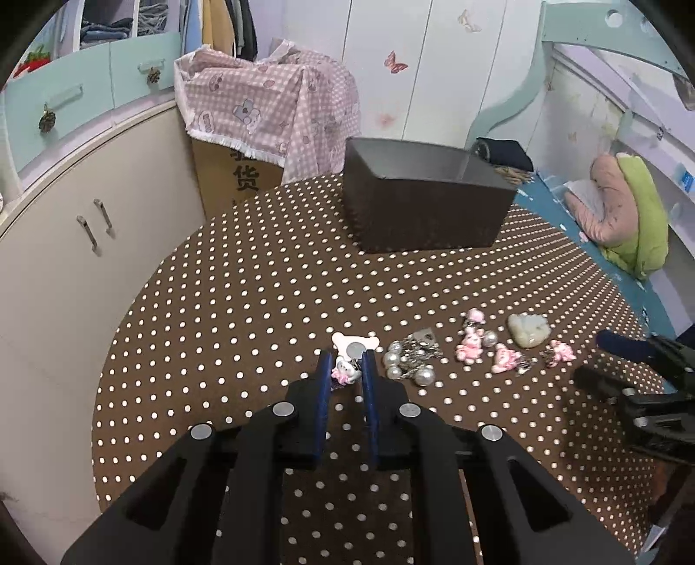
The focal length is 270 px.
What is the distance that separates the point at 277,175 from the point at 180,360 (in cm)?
83.6

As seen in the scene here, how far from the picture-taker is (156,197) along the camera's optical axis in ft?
2.154

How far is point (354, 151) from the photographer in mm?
201

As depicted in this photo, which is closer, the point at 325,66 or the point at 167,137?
the point at 167,137

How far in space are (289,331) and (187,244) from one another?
133mm

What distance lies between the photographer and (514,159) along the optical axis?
3.579 feet

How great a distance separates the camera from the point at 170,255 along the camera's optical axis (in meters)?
0.195

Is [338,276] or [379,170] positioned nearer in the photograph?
[379,170]

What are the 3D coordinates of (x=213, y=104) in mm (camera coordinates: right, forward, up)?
(-427, 619, 590)

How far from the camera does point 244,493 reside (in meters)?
0.045

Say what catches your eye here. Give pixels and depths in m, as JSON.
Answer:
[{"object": "small pink bunny charm", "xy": [345, 370], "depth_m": 0.128}, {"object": "dark open box", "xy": [423, 208], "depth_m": 0.192}, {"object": "pale jade pendant", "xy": [527, 330], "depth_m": 0.168}, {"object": "round brown dotted table", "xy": [243, 304], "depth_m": 0.172}]

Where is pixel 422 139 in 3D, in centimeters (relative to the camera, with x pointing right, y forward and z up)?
(42.9, 133.4, 87.8)

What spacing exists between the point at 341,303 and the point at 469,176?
0.150 metres

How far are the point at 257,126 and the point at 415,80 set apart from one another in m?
0.988

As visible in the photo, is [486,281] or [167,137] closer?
[486,281]

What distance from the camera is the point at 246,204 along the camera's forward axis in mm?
253

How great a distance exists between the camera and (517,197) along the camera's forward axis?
103.7cm

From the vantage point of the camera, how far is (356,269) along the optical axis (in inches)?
8.00
